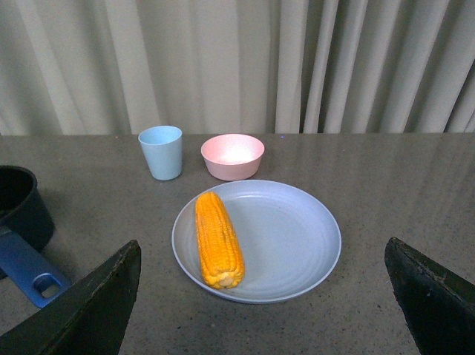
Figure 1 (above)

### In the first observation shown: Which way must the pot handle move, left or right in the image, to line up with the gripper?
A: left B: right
B

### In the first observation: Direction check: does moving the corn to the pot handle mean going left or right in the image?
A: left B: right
A

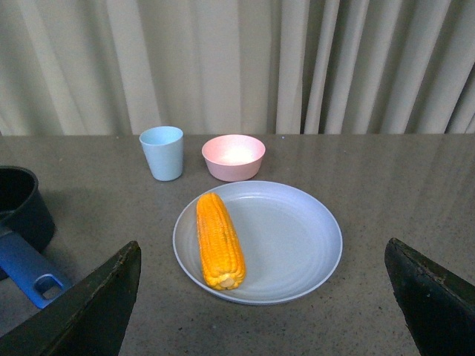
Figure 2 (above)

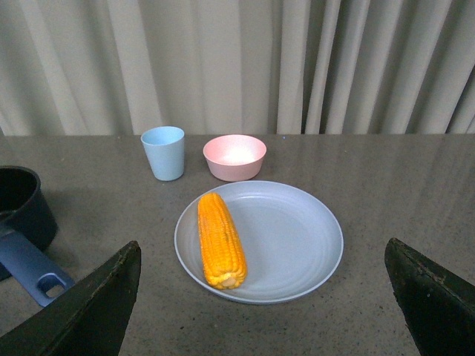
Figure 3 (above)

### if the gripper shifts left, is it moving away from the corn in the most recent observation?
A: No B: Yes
A

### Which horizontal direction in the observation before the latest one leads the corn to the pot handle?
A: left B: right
A

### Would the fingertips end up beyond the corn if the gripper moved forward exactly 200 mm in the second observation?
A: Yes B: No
A

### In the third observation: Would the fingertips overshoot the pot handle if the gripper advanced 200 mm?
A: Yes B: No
A

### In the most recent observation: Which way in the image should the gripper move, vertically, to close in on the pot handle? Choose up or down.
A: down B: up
A

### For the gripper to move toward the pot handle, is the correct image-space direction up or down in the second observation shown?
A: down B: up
A

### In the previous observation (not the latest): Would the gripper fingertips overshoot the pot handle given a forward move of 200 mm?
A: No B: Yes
B

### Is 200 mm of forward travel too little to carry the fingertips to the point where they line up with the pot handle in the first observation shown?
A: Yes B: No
B

